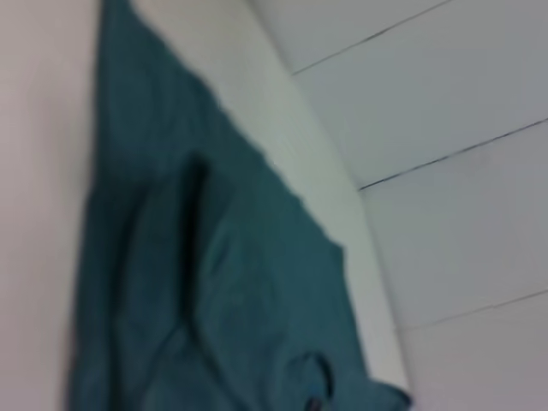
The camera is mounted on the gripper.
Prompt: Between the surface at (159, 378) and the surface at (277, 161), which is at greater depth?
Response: surface at (277, 161)

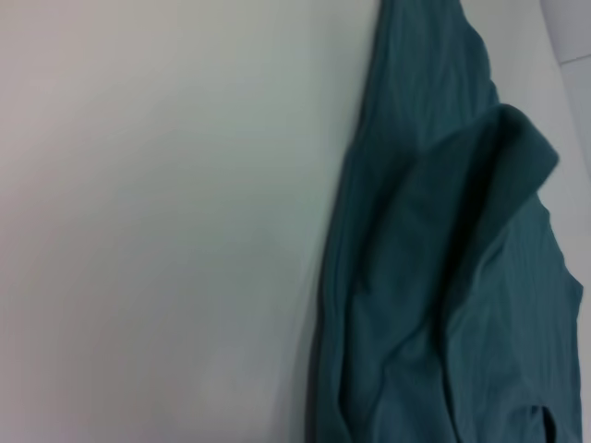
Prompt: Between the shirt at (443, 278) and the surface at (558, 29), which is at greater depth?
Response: surface at (558, 29)

